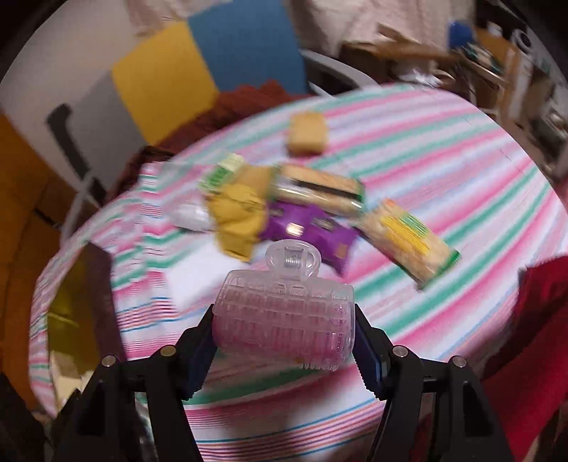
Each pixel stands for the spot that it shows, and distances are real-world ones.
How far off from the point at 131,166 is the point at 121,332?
617mm

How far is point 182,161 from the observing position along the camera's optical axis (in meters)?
0.428

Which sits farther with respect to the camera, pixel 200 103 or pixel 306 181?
pixel 200 103

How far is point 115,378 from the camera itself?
0.173ft

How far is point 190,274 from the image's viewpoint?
28.9 cm

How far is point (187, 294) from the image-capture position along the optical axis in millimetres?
277

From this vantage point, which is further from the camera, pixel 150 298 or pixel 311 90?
pixel 311 90

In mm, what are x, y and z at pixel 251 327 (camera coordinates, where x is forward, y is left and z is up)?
(94, 14, -35)

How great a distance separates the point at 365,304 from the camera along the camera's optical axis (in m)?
0.218

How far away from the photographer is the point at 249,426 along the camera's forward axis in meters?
0.180

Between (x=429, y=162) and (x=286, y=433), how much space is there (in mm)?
428

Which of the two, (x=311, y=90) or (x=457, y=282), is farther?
(x=311, y=90)

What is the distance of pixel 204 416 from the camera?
0.630ft

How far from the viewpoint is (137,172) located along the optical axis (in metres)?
0.623

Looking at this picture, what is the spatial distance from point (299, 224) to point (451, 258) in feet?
0.606

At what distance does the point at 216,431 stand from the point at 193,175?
0.427 metres

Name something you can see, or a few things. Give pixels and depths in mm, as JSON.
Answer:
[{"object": "yellow-green snack packet", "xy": [408, 242], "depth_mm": 216}, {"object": "pink hair roller", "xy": [285, 316], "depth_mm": 96}]

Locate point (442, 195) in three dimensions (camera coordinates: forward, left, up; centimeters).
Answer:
(25.4, -23.4, 7.9)
